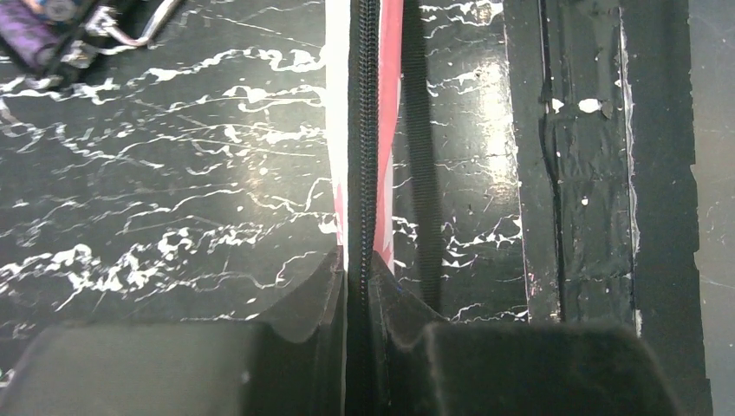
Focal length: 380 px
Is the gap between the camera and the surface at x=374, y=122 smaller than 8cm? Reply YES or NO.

NO

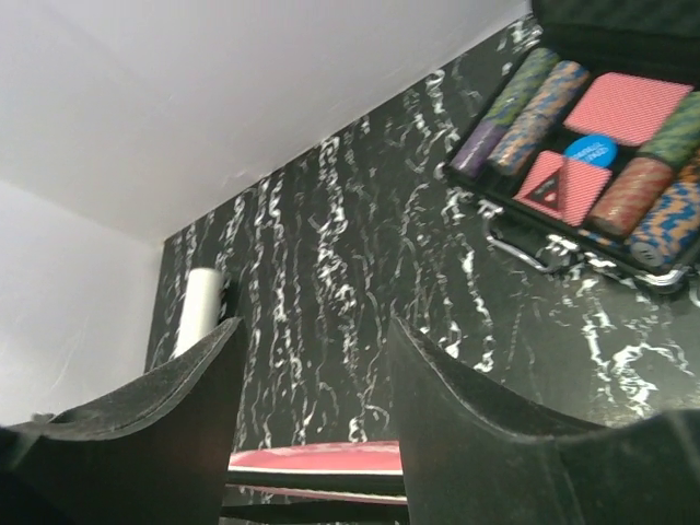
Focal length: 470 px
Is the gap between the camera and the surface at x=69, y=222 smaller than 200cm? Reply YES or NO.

YES

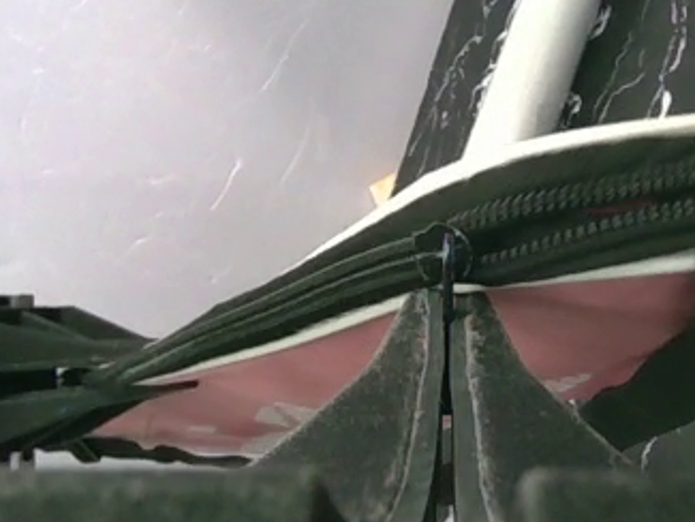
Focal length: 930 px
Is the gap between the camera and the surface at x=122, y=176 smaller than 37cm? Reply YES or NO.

NO

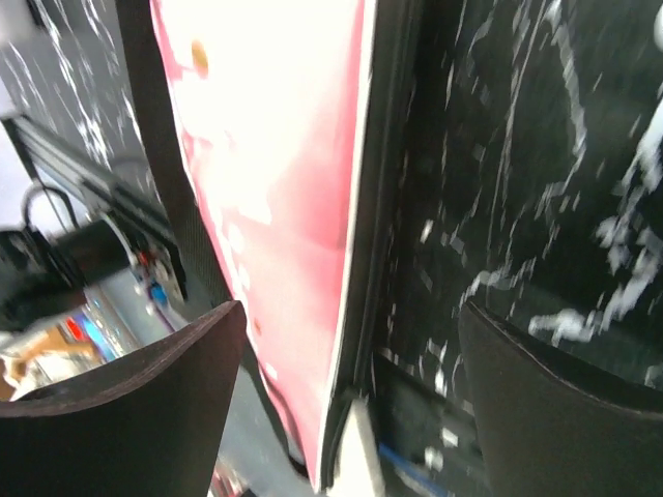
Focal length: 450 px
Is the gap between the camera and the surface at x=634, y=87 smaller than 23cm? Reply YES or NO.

YES

